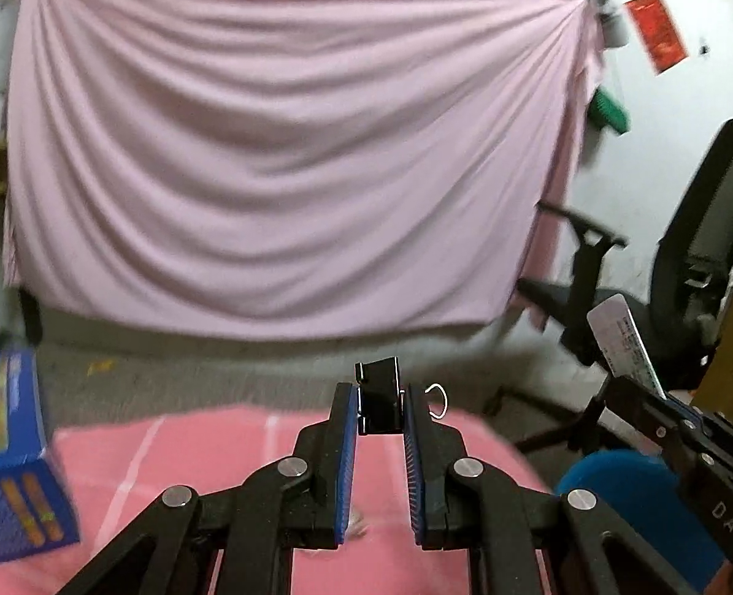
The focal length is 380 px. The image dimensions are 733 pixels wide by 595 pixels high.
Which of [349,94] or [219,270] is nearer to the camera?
[349,94]

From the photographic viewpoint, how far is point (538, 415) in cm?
113.8

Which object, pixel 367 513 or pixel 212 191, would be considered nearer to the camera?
pixel 367 513

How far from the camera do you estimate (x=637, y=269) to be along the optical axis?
1.220 m

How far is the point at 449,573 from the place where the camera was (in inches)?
7.27

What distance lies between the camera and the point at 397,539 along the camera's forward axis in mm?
212

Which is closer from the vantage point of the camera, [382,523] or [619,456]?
[382,523]

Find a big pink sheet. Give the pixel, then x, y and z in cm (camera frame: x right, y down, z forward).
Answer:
[276, 149], at (-22.3, -36.3, 86.2)

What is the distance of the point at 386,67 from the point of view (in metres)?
0.823

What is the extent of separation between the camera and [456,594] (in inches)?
6.60

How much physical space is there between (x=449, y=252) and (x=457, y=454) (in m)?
1.011

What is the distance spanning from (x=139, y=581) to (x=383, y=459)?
261 millimetres

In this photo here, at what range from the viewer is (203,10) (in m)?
0.668

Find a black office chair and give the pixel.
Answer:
(699, 253)

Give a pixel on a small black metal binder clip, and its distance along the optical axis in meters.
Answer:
(380, 391), 0.114 meters

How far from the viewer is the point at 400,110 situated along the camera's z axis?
87.4 centimetres

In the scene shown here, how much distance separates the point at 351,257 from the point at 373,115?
14.92 inches

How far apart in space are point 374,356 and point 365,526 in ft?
3.158

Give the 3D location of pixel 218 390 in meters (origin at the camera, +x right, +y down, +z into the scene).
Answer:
(-0.436, 0.272, 1.024)

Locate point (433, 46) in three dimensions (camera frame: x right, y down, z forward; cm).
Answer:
(17.1, -65.5, 81.4)

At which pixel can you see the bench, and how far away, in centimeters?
[227, 456], 25.5 centimeters
